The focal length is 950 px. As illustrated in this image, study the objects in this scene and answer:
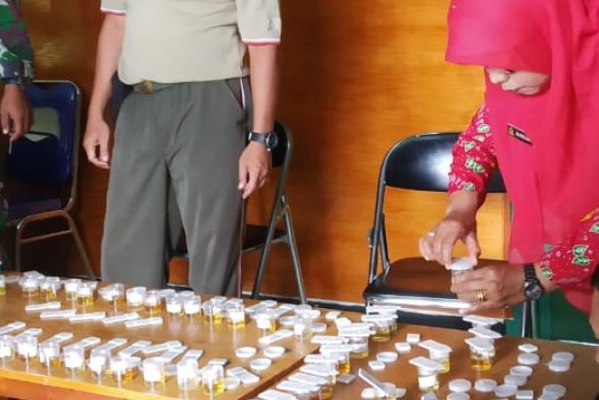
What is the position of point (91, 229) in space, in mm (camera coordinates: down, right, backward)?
(135, -985, -4575)

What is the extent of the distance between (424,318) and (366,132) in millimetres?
1115

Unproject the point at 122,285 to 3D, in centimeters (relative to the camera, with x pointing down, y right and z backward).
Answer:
(21, -44, -243)

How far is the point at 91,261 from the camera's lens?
15.2ft

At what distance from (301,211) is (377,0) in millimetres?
949

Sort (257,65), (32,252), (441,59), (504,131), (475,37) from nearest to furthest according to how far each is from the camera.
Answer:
(475,37)
(504,131)
(257,65)
(441,59)
(32,252)

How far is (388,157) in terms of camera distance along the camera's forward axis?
3238mm

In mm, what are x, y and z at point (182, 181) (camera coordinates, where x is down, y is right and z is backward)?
(-57, -353, -2888)

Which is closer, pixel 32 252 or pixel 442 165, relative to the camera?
pixel 442 165

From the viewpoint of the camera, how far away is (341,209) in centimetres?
393

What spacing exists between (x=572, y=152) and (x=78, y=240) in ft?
9.37

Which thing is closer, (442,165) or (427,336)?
(427,336)

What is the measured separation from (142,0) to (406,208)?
1415mm

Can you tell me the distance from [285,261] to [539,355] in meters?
2.33

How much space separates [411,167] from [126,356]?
159cm

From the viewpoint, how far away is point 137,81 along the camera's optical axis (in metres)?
2.94

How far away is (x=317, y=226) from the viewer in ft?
13.1

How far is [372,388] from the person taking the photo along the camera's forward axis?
169cm

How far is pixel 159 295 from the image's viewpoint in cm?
228

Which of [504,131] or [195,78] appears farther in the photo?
[195,78]

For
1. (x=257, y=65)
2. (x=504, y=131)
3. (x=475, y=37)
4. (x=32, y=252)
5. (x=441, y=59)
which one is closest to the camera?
(x=475, y=37)

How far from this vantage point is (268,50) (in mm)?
2838

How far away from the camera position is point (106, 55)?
9.96 ft
